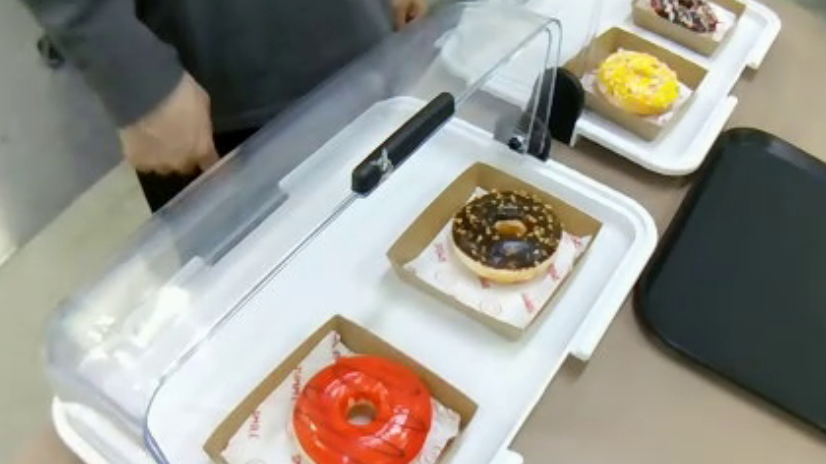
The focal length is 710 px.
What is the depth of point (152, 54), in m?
0.572
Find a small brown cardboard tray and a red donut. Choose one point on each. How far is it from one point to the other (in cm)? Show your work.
Small brown cardboard tray: at (697, 42), depth ≈ 83.2 cm
Red donut: at (364, 411), depth ≈ 49.6 cm
Gap in the image plane ≈ 54.8 cm
Depth gap = 83.2 - 49.6 = 33.6 cm
Distance = sqrt(gap in the image plane^2 + depth gap^2) = sqrt(54.8^2 + 33.6^2) = 64.3 cm
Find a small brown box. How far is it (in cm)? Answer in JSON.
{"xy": [478, 175], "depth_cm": 63.8}
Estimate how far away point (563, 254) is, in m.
0.608
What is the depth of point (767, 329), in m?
0.589
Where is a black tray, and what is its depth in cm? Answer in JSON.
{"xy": [779, 280], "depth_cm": 62.5}
